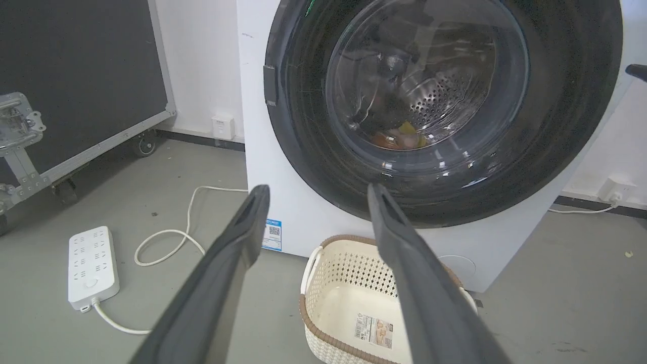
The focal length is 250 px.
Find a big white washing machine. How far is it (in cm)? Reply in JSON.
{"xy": [441, 99], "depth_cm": 42.6}
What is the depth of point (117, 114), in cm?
86.1
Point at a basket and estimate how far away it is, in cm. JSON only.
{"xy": [349, 302], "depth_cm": 59.7}
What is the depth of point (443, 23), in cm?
36.2
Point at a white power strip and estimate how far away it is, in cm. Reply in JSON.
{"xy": [93, 279], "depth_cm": 56.2}
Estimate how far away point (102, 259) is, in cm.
61.2
